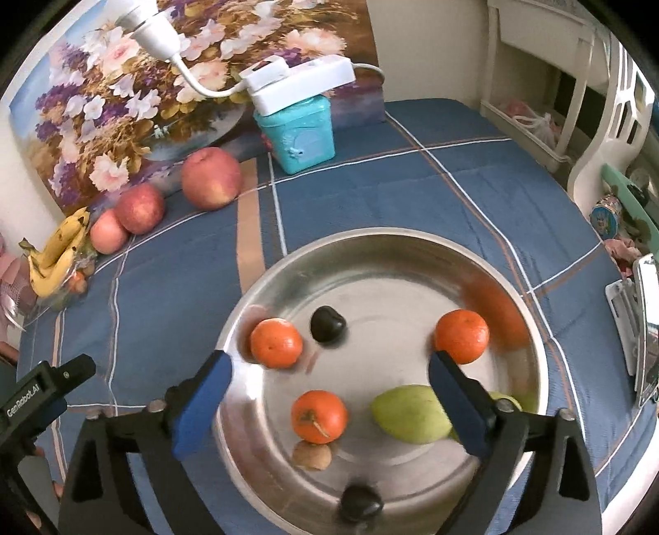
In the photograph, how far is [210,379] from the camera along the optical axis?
87 mm

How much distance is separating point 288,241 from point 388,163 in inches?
6.23

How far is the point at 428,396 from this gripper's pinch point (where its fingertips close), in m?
0.07

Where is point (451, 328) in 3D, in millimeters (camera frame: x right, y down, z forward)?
(81, 31, 152)

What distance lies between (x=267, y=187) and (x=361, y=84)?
0.683 feet

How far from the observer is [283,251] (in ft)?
0.74

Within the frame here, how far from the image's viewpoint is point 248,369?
0.575 ft

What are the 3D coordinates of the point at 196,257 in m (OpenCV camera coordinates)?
(-0.144, -0.027, 0.247)

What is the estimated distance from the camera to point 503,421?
56 millimetres

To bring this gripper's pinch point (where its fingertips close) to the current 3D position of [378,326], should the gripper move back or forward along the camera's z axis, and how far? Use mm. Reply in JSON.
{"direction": "forward", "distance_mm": 60}

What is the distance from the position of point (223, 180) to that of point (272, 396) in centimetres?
23.2

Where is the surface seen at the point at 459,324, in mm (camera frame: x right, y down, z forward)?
(86, 28, 150)

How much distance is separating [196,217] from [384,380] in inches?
11.15

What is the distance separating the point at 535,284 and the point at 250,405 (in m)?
0.27

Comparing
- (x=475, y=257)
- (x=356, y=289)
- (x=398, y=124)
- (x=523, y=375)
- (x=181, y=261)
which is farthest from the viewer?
(x=398, y=124)

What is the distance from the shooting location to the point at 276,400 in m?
0.17

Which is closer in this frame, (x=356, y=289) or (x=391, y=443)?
(x=391, y=443)

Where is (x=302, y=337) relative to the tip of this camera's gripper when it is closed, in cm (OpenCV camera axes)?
(-2.2, 0.7, 6.4)

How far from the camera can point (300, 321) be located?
0.20 meters

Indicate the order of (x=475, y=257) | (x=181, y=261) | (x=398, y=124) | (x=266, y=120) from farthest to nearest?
1. (x=398, y=124)
2. (x=181, y=261)
3. (x=266, y=120)
4. (x=475, y=257)

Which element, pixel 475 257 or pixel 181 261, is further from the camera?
pixel 181 261

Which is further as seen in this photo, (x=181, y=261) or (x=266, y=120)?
(x=181, y=261)

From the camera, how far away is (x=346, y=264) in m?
0.20

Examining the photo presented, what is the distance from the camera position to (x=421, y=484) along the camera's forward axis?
0.413ft

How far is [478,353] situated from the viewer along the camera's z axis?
0.14m

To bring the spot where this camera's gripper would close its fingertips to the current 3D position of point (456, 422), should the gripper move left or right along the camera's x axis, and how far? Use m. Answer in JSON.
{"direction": "right", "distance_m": 0.047}

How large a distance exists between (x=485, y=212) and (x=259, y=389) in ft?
0.89
